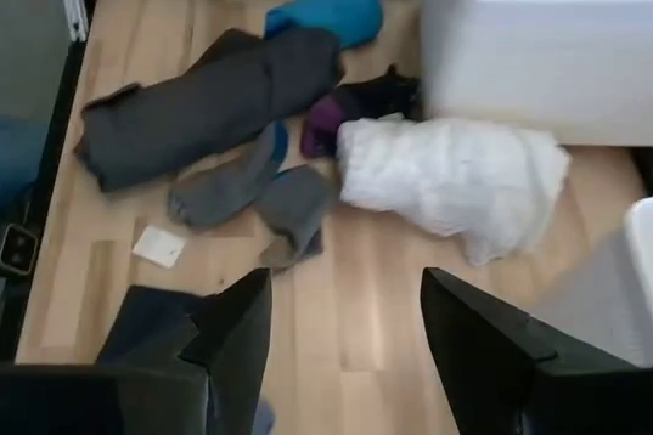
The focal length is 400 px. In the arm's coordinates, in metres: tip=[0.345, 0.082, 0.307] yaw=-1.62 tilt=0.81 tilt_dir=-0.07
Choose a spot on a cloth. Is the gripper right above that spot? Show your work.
Cloth: at (170, 123)
Where the gripper would land: (310, 374)
Gap right in the picture ≈ -0.150 m
Gap up in the picture ≈ 0.238 m
Picture right, in the arm's axes = (cos(yaw), sin(yaw)) = (cos(-1.62), sin(-1.62)) = (-0.049, -0.999)
Picture up, in the arm's axes = (-sin(yaw), cos(yaw)) = (0.999, -0.049)
Move = gap right * picture right + gap up * picture up = -0.150 * (-0.049, -0.999) + 0.238 * (0.999, -0.049) = (0.245, 0.138) m
Goal = tip + move = (0.345, 0.082) + (0.245, 0.138) = (0.590, 0.220) m
Distance to move = sqrt(0.245^2 + 0.138^2) = 0.281 m
Lined up (within 0.02 m)? 0.281 >= 0.02, so no
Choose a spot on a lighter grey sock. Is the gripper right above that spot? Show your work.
Lighter grey sock: at (210, 196)
Where the gripper would land: (310, 374)
Gap right in the picture ≈ -0.110 m
Gap up in the picture ≈ 0.180 m
Picture right, in the arm's axes = (cos(yaw), sin(yaw)) = (cos(-1.62), sin(-1.62)) = (-0.049, -0.999)
Picture up, in the arm's axes = (-sin(yaw), cos(yaw)) = (0.999, -0.049)
Move = gap right * picture right + gap up * picture up = -0.110 * (-0.049, -0.999) + 0.180 * (0.999, -0.049) = (0.185, 0.101) m
Goal = tip + move = (0.345, 0.082) + (0.185, 0.101) = (0.530, 0.183) m
Distance to move = sqrt(0.185^2 + 0.101^2) = 0.211 m
Lined up (within 0.02 m)? 0.211 >= 0.02, so no
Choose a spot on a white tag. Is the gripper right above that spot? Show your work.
White tag: at (159, 246)
Where the gripper would land: (310, 374)
Gap right in the picture ≈ -0.164 m
Gap up in the picture ≈ 0.128 m
Picture right, in the arm's axes = (cos(yaw), sin(yaw)) = (cos(-1.62), sin(-1.62)) = (-0.049, -0.999)
Picture up, in the arm's axes = (-sin(yaw), cos(yaw)) = (0.999, -0.049)
Move = gap right * picture right + gap up * picture up = -0.164 * (-0.049, -0.999) + 0.128 * (0.999, -0.049) = (0.136, 0.158) m
Goal = tip + move = (0.345, 0.082) + (0.136, 0.158) = (0.481, 0.240) m
Distance to move = sqrt(0.136^2 + 0.158^2) = 0.208 m
Lined up (within 0.02 m)? 0.208 >= 0.02, so no
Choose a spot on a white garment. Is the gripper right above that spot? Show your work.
White garment: at (465, 174)
Where the gripper would land: (310, 374)
Gap right in the picture ≈ 0.151 m
Gap up in the picture ≈ 0.181 m
Picture right, in the arm's axes = (cos(yaw), sin(yaw)) = (cos(-1.62), sin(-1.62)) = (-0.049, -0.999)
Picture up, in the arm's axes = (-sin(yaw), cos(yaw)) = (0.999, -0.049)
Move = gap right * picture right + gap up * picture up = 0.151 * (-0.049, -0.999) + 0.181 * (0.999, -0.049) = (0.173, -0.160) m
Goal = tip + move = (0.345, 0.082) + (0.173, -0.160) = (0.518, -0.078) m
Distance to move = sqrt(0.173^2 + (-0.160)^2) = 0.236 m
Lined up (within 0.02 m)? 0.236 >= 0.02, so no
